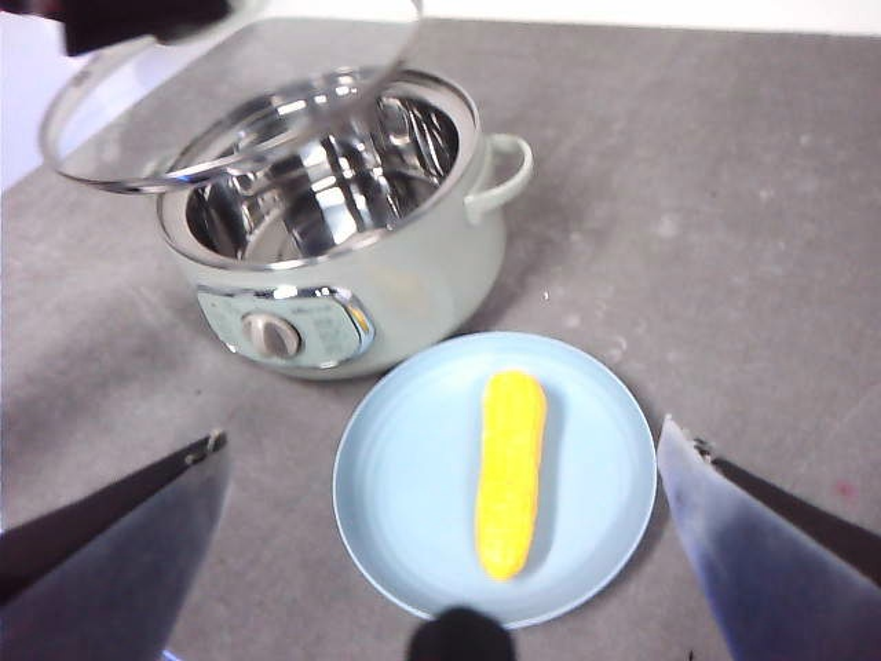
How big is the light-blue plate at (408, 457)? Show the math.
Actual size ≈ 19.8 cm
Edge pixels: (336, 458), (653, 497)
Size in the image = sqrt((653 - 336)^2 + (497 - 458)^2) = 319 px
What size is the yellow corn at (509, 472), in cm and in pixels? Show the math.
Actual size ≈ 12.7 cm
Edge pixels: (502, 580), (517, 371)
Size in the image = sqrt((517 - 502)^2 + (580 - 371)^2) = 210 px
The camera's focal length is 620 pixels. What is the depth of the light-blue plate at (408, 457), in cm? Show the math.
Depth = focal length * actual size / size in the image = 620 * 19.8 / 319 = 38.5 cm
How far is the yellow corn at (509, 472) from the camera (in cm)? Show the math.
Depth = focal length * actual size / size in the image = 620 * 12.7 / 210 = 37.5 cm
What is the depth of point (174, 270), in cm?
60.3
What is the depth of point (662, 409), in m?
0.411
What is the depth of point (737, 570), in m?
0.105
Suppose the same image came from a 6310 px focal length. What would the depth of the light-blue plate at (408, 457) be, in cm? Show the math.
Depth = focal length * actual size / size in the image = 6310 * 19.8 / 319 = 391.7 cm
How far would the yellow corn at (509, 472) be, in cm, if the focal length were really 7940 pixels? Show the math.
Depth = focal length * actual size / size in the image = 7940 * 12.7 / 210 = 480.2 cm
